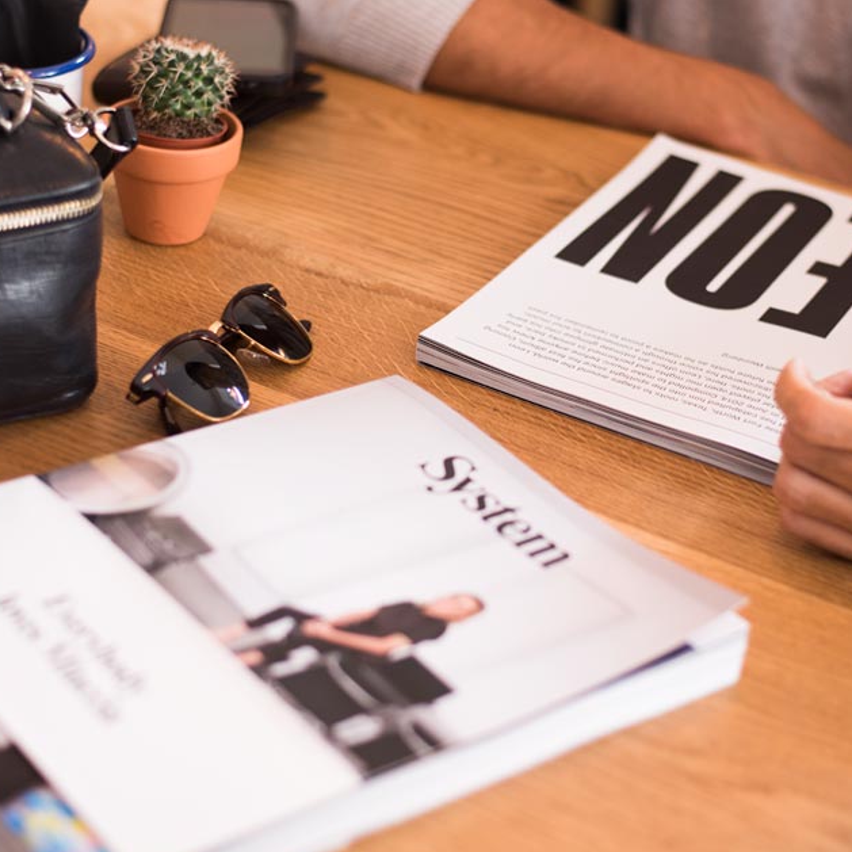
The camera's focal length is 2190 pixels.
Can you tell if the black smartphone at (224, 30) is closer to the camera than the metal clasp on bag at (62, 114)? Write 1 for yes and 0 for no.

0

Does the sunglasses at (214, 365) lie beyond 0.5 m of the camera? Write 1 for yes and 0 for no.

1

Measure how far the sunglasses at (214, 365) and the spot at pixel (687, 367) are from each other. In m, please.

roughly 0.245 m

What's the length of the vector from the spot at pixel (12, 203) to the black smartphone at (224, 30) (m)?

roughly 0.401 m

